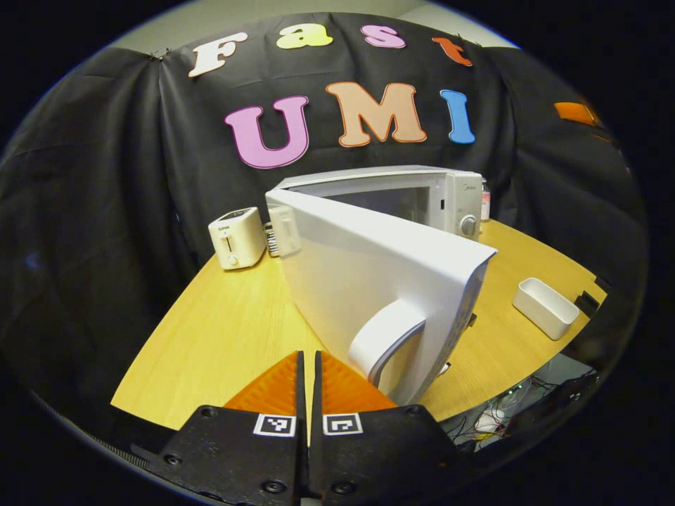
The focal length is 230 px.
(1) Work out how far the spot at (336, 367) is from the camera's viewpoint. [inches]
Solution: 4.5 in
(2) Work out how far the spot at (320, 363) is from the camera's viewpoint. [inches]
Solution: 4.6 in
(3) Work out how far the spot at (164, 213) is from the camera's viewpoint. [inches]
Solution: 24.5 in
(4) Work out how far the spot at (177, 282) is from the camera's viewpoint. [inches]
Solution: 26.5 in
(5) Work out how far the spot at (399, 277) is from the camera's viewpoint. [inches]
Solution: 4.8 in
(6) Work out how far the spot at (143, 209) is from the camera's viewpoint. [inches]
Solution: 20.5 in
